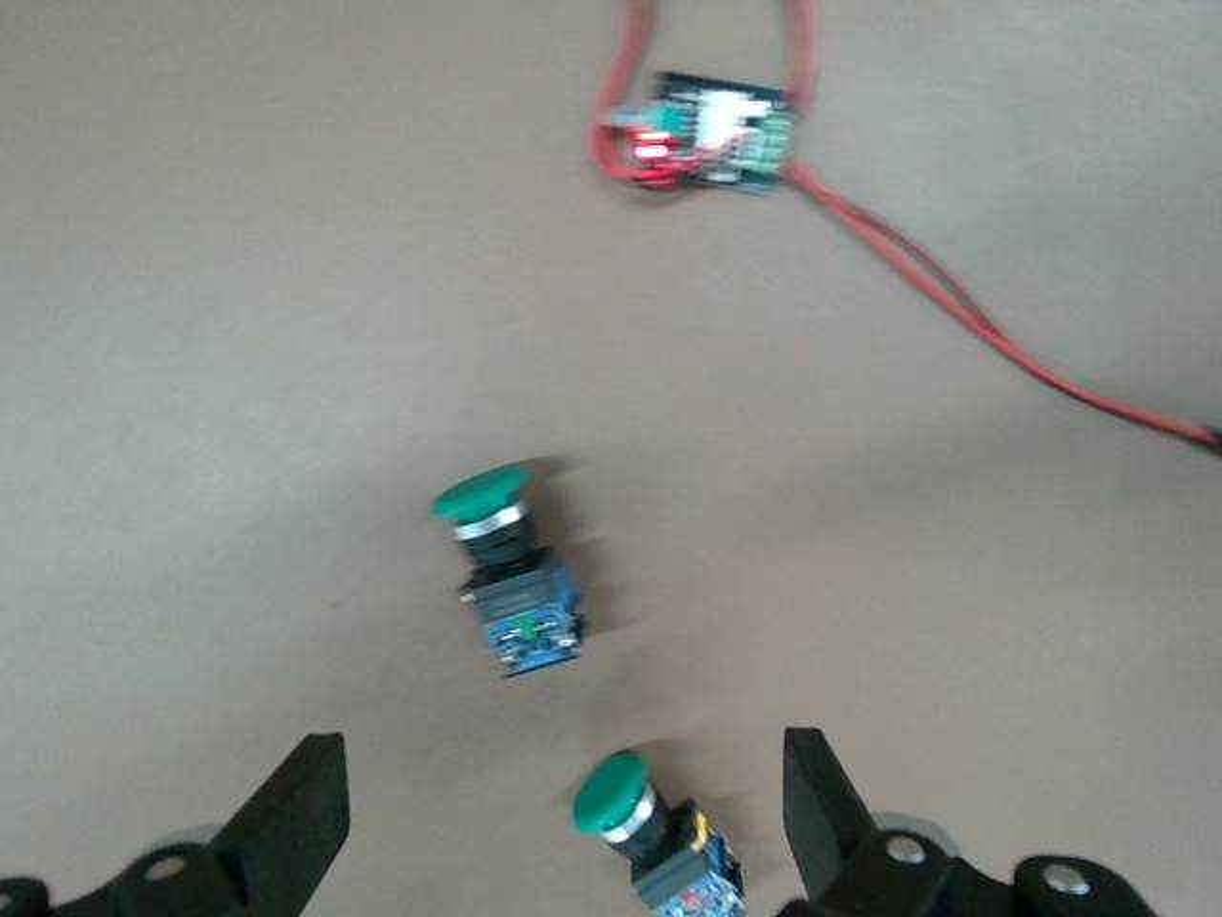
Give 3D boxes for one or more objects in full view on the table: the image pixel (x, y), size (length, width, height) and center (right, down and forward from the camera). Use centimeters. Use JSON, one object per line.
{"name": "green push button", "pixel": [484, 495], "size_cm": [3.4, 1.4, 3.1], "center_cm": [-4.9, 1.3, 29.3]}
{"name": "green push button", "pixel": [611, 793], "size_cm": [3.4, 1.5, 3.0], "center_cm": [0.0, 14.1, 31.2]}

